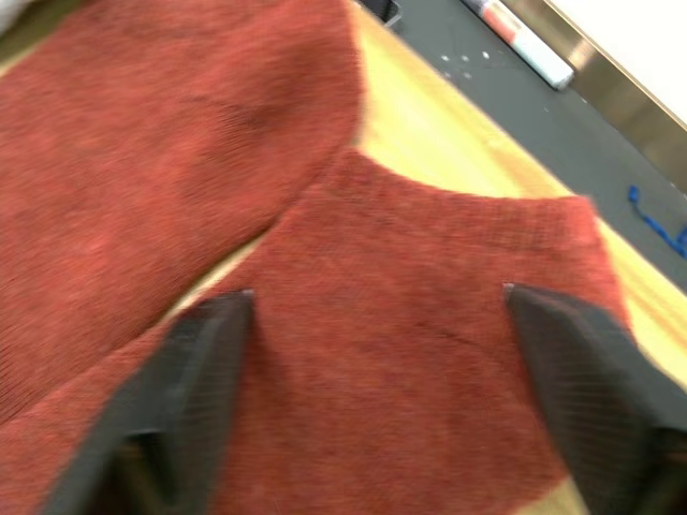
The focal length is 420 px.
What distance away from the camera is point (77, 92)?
0.128 metres

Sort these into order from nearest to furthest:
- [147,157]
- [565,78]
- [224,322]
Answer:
[224,322] → [147,157] → [565,78]

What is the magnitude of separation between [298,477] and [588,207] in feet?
0.341

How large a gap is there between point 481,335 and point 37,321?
10.8cm

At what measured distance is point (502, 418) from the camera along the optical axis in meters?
0.096

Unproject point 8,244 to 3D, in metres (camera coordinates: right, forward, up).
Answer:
(-0.085, 0.105, 0.003)

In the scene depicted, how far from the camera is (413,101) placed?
0.446 ft

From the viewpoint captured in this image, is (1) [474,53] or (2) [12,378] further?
(1) [474,53]

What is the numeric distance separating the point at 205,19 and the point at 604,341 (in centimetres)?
14.3

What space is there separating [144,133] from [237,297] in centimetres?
6.1

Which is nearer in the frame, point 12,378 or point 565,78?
point 12,378

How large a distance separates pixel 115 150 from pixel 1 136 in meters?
0.034

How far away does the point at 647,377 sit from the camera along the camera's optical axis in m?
0.063

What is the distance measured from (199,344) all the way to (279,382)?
2.9cm

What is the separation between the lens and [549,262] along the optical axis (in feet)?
0.369

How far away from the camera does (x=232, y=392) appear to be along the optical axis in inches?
3.43

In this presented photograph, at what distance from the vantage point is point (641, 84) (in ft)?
2.783

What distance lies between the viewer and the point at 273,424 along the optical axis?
0.300ft

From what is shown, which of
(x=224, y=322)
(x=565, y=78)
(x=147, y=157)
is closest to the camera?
(x=224, y=322)

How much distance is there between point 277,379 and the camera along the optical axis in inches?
3.77

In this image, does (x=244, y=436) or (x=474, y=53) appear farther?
(x=474, y=53)

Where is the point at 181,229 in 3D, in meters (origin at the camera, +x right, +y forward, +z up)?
(-0.042, 0.109, 0.007)

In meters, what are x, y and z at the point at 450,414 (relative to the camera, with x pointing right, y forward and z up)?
(0.025, 0.098, -0.038)
